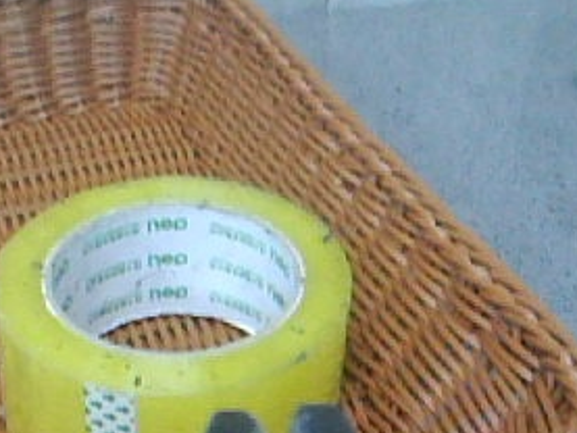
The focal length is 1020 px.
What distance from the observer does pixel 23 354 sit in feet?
0.937

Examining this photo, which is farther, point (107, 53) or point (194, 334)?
point (107, 53)

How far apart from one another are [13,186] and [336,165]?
0.146 meters

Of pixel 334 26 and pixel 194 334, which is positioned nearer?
pixel 194 334

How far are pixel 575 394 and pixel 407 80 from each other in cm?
32.6

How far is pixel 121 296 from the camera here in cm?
35.5

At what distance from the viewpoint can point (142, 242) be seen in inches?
13.72

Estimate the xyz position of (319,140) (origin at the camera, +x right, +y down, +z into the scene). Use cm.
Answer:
(1.2, -3.0, 40.0)

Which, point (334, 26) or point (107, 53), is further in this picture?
point (334, 26)

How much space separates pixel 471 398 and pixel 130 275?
0.122 m

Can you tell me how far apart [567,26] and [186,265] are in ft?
1.288

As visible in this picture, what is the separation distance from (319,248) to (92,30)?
8.24 inches

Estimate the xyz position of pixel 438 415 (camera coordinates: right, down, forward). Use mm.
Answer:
(47, 63, 322)

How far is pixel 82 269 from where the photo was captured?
0.334 m

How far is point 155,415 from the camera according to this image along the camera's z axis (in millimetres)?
275

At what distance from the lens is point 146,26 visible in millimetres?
492

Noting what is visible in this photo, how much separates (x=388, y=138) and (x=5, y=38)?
7.59 inches

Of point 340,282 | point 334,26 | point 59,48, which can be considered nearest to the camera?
point 340,282

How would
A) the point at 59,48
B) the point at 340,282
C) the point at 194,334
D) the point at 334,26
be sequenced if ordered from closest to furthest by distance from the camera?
the point at 340,282, the point at 194,334, the point at 59,48, the point at 334,26

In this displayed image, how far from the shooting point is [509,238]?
45.9 centimetres

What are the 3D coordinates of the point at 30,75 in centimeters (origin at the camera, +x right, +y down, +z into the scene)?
(-12.0, -6.5, 47.8)

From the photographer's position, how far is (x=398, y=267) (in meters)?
0.353

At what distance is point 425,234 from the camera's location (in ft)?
1.126
